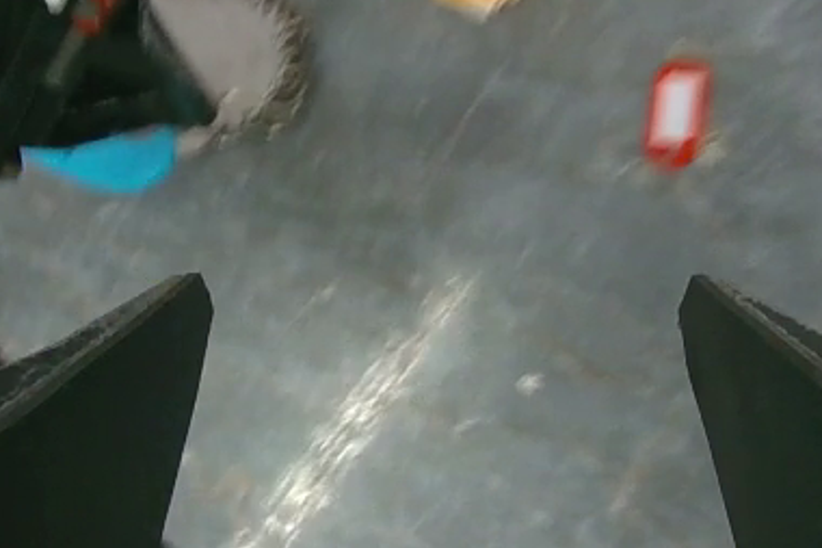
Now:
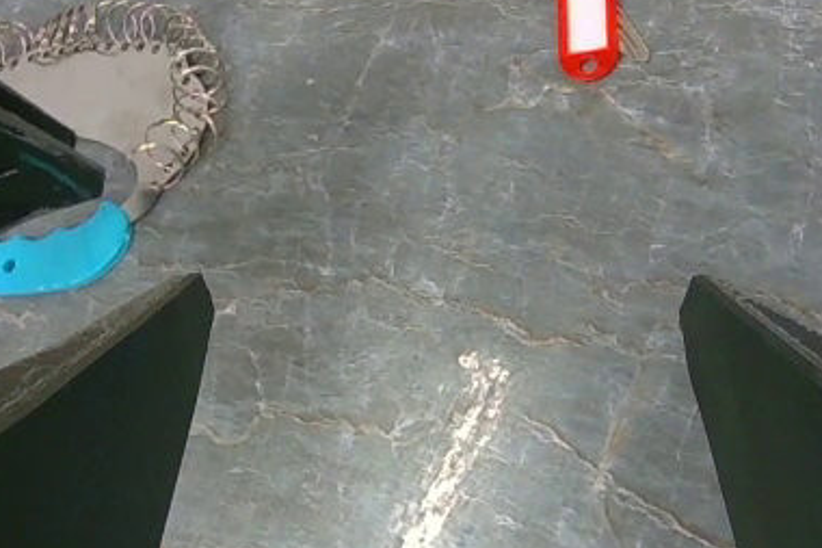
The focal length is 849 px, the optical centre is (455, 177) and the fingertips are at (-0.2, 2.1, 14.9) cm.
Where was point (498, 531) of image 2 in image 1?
[533, 523]
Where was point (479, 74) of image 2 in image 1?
[575, 134]
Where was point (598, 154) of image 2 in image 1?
[665, 231]
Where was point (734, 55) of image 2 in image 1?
[793, 174]
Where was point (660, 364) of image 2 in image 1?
[685, 418]
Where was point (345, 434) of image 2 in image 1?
[414, 419]
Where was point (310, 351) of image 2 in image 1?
[393, 343]
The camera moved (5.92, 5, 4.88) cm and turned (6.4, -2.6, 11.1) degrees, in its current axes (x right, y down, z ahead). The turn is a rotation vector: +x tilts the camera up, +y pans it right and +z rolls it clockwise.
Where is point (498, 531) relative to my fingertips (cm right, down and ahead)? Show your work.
In image 1: (533, 523)
Lens distortion: small
With the camera's turn undone = (533, 523) rotated by (-6.4, 2.6, -11.1) degrees = (656, 615)
Parallax in x = 656 - 498 = 158 px
Pixels from centre = 656 - 455 = 201 px
Depth = (focal length * move right - pixels from centre * move ahead) / parallax = (849 * 5.92 - 201 * 4.88) / 158 = (5026.08 - 980.88) / 158 = 4045.2 / 158 = 25.6 cm
Right of the camera = (x - centre x) * depth / focal length = (498 - 455) * 25.6 / 849 = 1.3 cm
Down from the camera = (y - centre y) * depth / focal length = (531 - 177) * 25.6 / 849 = 10.7 cm
Offset = (right, down, depth) - fingertips = (1.3, 10.7, 25.6) - (-0.2, 2.1, 14.9) = (1.5, 8.6, 10.7) cm
Would closing now pinch that exact spot? no
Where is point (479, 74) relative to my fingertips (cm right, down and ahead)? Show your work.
In image 1: (575, 134)
Lens distortion: small
With the camera's turn undone = (575, 134) rotated by (-6.4, 2.6, -11.1) degrees = (613, 202)
Parallax in x = 613 - 479 = 134 px
Pixels from centre = 613 - 455 = 158 px
Depth = (focal length * move right - pixels from centre * move ahead) / parallax = (849 * 5.92 - 158 * 4.88) / 134 = (5026.08 - 771.04) / 134 = 4255.04 / 134 = 31.8 cm
Right of the camera = (x - centre x) * depth / focal length = (479 - 455) * 31.8 / 849 = 0.9 cm
Down from the camera = (y - centre y) * depth / focal length = (74 - 177) * 31.8 / 849 = -3.9 cm
Offset = (right, down, depth) - fingertips = (0.9, -3.9, 31.8) - (-0.2, 2.1, 14.9) = (1.1, -6.0, 16.9) cm
Would closing now pinch that exact spot? no
